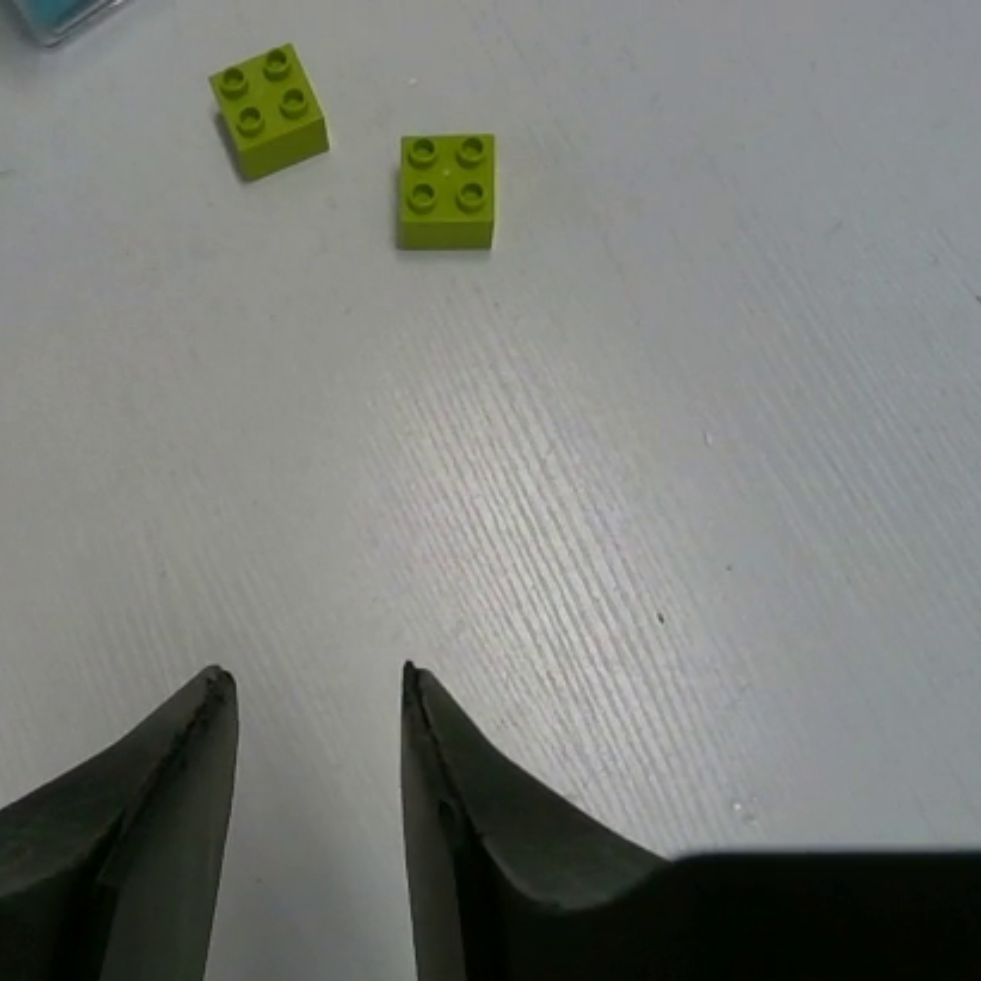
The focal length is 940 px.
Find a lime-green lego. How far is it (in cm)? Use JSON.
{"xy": [268, 101], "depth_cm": 31.9}
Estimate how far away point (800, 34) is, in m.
0.328
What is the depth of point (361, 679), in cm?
30.7
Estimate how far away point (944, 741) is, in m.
0.291
